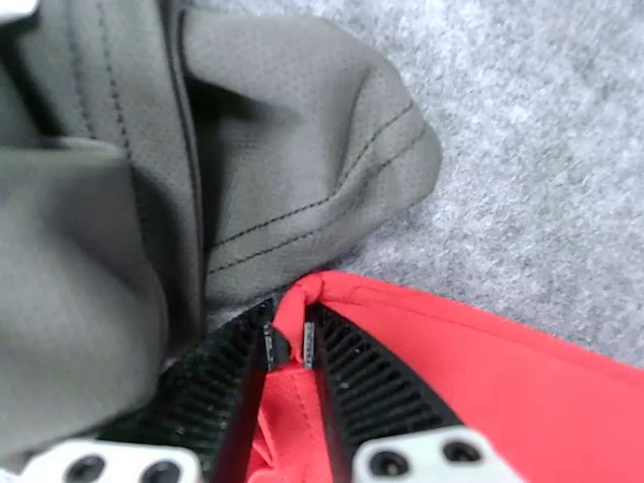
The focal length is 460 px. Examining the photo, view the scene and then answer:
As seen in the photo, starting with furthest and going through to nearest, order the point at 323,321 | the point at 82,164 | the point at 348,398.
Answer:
1. the point at 323,321
2. the point at 348,398
3. the point at 82,164

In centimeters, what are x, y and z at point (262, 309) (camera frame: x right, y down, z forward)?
(-1.2, 1.8, 11.4)

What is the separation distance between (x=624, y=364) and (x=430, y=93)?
0.304 feet

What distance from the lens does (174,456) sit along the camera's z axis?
2.60 inches

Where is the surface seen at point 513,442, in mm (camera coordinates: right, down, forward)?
(58, 59, 131)

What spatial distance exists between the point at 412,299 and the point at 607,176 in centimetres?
5.7

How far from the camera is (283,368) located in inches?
4.67

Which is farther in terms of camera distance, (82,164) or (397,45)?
(397,45)

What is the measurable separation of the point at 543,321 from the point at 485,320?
0.69 inches

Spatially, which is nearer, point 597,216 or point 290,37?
point 290,37

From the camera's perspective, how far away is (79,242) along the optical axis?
64mm

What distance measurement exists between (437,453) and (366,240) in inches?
2.27

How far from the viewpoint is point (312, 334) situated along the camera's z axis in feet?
0.37

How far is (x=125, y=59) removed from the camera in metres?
0.08

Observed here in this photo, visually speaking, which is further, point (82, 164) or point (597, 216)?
point (597, 216)

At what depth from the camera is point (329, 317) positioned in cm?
11.4

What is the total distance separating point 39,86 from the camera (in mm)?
78

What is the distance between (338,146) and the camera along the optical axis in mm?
90

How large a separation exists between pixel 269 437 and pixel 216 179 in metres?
0.07

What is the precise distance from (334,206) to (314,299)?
31mm

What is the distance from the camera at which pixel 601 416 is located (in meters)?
0.13

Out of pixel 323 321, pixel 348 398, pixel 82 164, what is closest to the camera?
pixel 82 164

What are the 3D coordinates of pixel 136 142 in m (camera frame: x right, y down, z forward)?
(-0.031, -0.017, 0.082)
